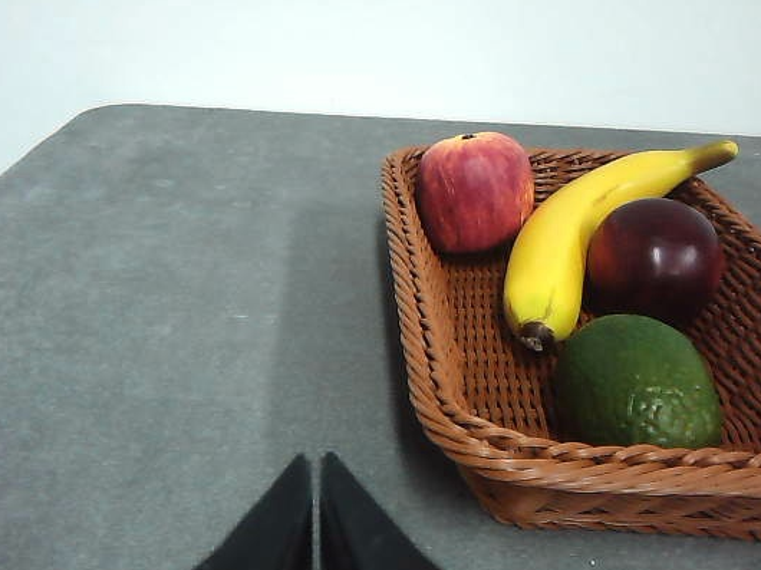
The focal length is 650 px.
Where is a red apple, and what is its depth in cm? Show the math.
Location: (475, 190)
Edges: (466, 135), (485, 249)
Size in the image = sqrt((485 - 466)^2 + (249 - 135)^2) = 116 px
True size: about 6.9 cm
Distance from the camera = focal length * true size / size in the image = 650 * 6.9 / 116 = 38.7 cm
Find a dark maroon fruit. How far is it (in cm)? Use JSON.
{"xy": [654, 259], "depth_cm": 32.8}
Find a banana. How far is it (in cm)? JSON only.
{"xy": [570, 229], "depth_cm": 36.5}
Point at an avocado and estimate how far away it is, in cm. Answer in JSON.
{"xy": [639, 381], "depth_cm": 24.3}
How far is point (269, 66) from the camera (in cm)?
68.6
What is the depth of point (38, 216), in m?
0.472
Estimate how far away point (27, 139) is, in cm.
73.4
